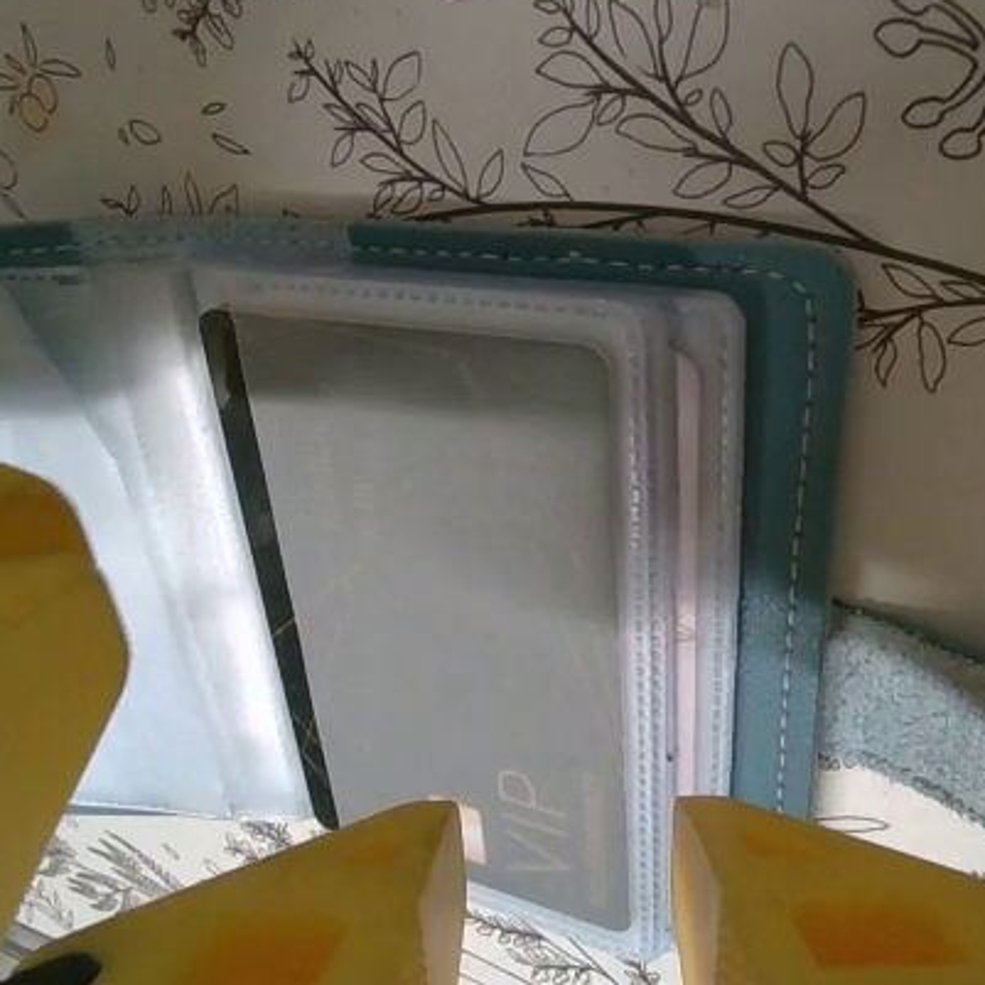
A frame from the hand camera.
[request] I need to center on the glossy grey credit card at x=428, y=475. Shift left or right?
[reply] Confirmed: left.
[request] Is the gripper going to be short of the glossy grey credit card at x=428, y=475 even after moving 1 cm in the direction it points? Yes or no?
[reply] Yes
